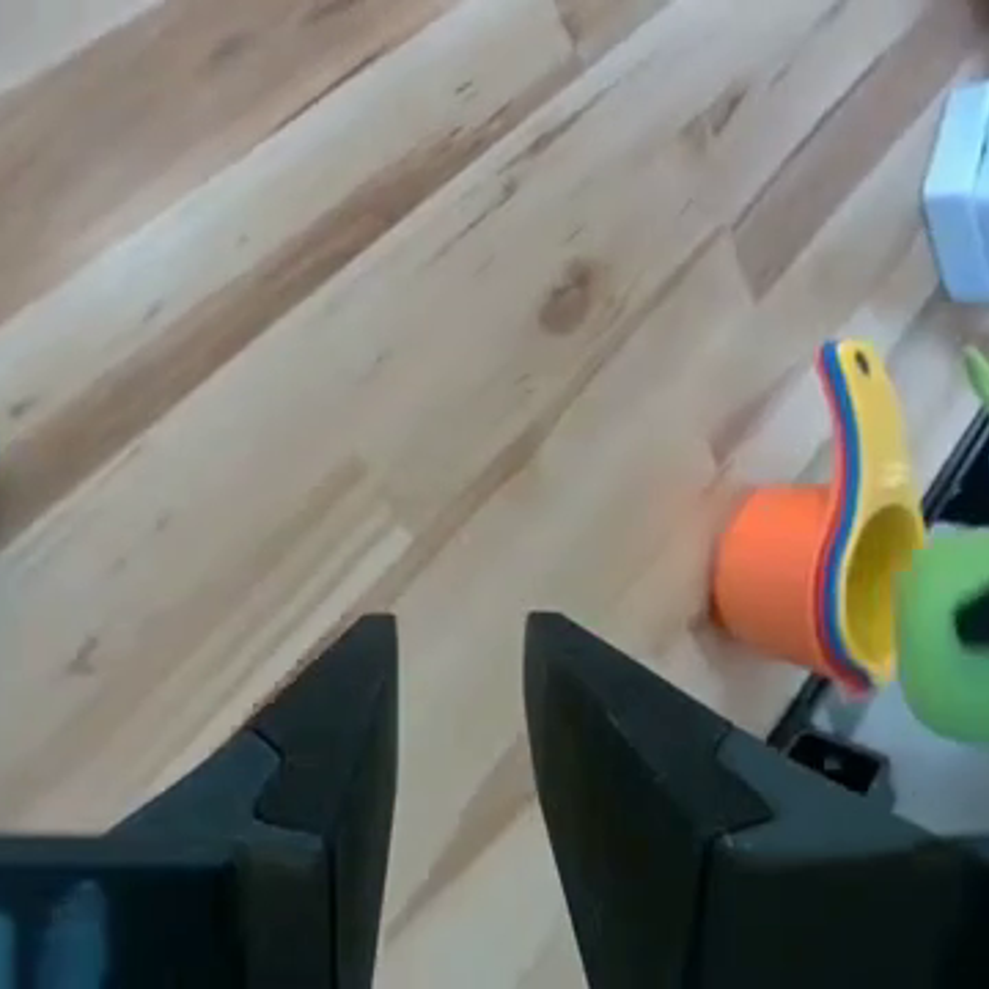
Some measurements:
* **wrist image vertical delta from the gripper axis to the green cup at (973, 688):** Down: 79 mm.
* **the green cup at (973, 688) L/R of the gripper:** Right.
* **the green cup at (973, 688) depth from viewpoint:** 249 mm.
